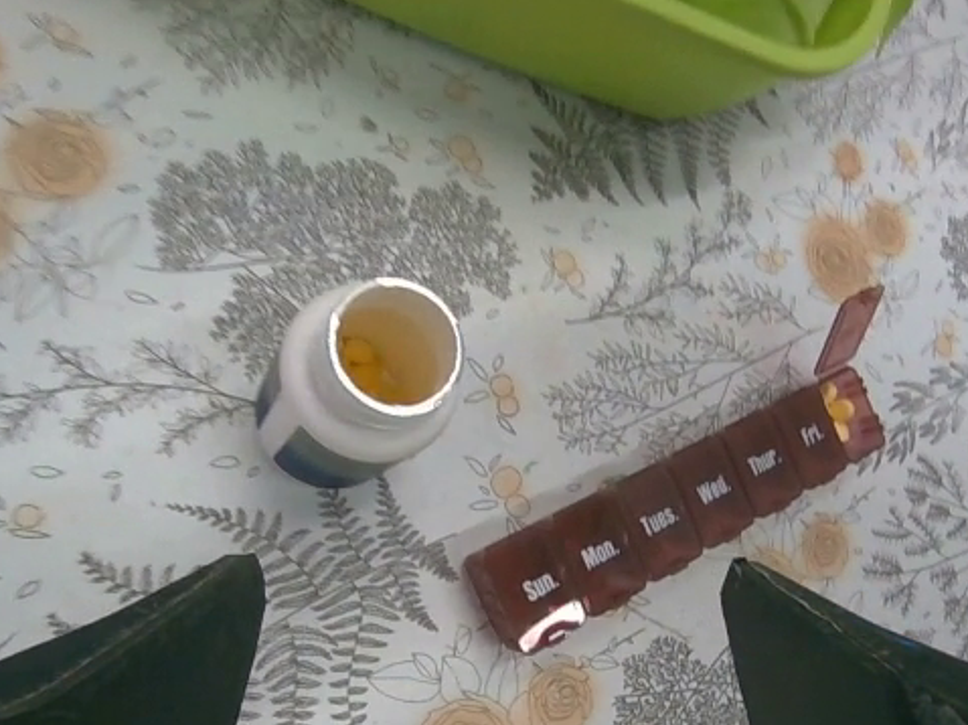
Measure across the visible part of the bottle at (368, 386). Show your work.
Real span ≈ 4.8 cm
Edge pixels: (281, 346), (446, 423)
Span in pixels = √((446 − 281)² + (423 − 346)²) = 182 px
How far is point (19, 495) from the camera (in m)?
0.23
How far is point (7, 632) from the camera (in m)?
0.23
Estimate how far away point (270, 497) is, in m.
0.26
